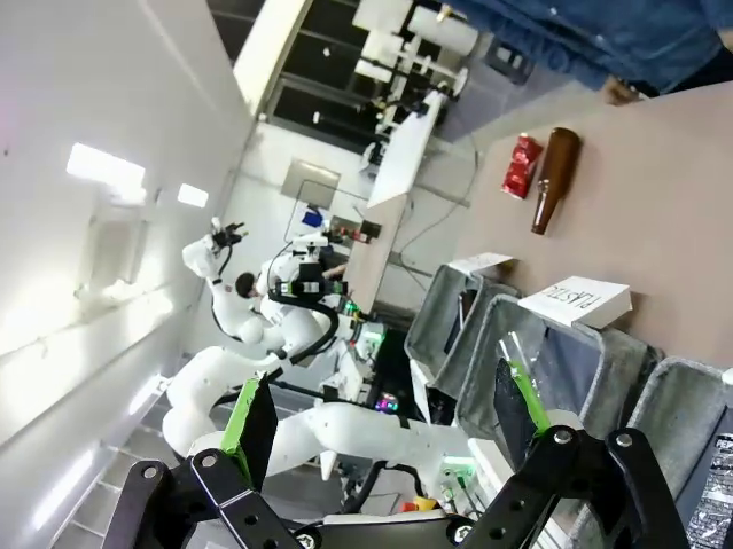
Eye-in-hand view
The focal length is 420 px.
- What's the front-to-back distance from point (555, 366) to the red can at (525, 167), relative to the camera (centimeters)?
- Approximately 18 centimetres.
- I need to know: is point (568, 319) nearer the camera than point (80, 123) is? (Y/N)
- Y.
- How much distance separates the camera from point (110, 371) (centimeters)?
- Approximately 305 centimetres.
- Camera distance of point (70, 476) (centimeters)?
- Approximately 244 centimetres.
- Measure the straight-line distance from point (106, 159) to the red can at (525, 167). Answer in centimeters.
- Approximately 262 centimetres.
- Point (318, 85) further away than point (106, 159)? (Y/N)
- Y.
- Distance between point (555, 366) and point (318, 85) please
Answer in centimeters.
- Approximately 530 centimetres.
